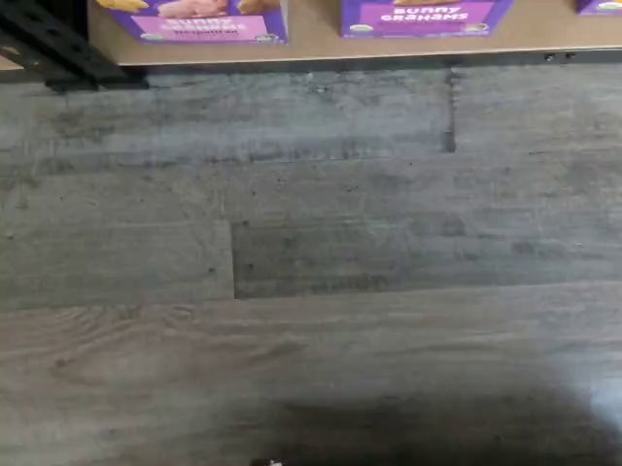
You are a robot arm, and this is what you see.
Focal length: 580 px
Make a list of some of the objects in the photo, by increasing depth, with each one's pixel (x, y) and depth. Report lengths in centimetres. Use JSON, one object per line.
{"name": "metal shelf", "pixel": [48, 39], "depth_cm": 47.5}
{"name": "purple snack box", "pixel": [151, 21], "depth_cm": 48.1}
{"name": "metal shelf", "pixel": [530, 25], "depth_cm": 54.6}

